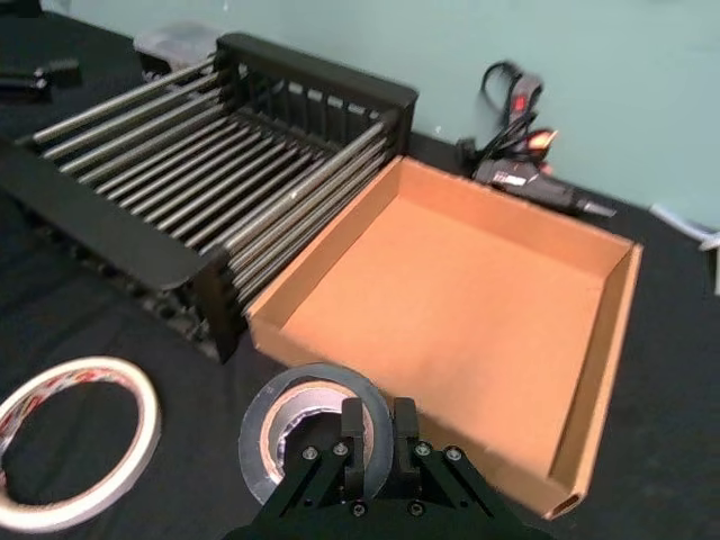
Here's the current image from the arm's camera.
farther item, pixel (312, 160) vs pixel (66, 78) = pixel (312, 160)
farther item, pixel (105, 356) vs pixel (374, 134) = pixel (374, 134)
farther item, pixel (515, 128) vs pixel (341, 351) = pixel (515, 128)
pixel (225, 270) range from camera = 0.252 metres
estimated 3D distance, pixel (66, 78) to pixel (341, 351) = 0.287 metres
dist pixel (225, 270) to pixel (374, 134) = 0.162 metres
